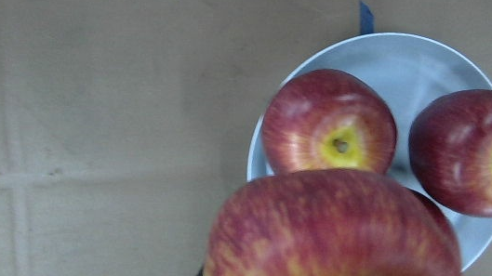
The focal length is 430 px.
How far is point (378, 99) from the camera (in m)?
0.24
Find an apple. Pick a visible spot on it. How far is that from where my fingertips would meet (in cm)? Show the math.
Where the fingertips would meet: at (306, 255), depth ≈ 16.0 cm
Apple: at (482, 149), depth ≈ 23.8 cm
Ahead = object depth − fingertip depth = 23.8 − 16.0 = 7.8 cm
Right of the fingertips ≈ 10.3 cm
Down from the fingertips ≈ -3.1 cm
Total distance = √(ahead² + right² + down²) = √(7.8² + 10.3² + (-3.1)²) = 13.3 cm
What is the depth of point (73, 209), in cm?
28.7
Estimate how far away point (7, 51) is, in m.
0.28
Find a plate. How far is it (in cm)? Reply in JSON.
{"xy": [412, 70], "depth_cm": 29.6}
